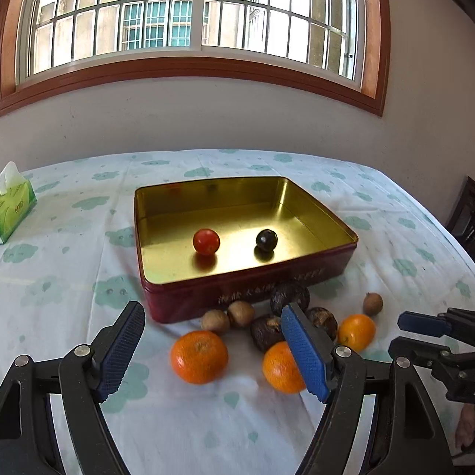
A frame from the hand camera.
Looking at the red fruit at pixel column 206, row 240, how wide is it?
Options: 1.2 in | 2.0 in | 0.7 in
1.2 in
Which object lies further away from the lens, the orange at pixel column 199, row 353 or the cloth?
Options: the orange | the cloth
the cloth
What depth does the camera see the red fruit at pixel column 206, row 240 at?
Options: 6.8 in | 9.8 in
9.8 in
